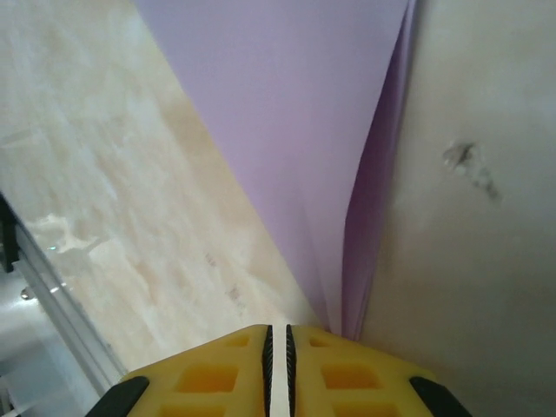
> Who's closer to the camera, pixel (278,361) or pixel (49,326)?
pixel (278,361)
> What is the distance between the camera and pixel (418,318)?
approximately 7.5 centimetres
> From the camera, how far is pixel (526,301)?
approximately 6.1 centimetres
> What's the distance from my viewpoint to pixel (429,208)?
approximately 6.8 centimetres
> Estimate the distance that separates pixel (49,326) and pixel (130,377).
approximately 28.9 centimetres
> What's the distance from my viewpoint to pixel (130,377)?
approximately 6.4 centimetres
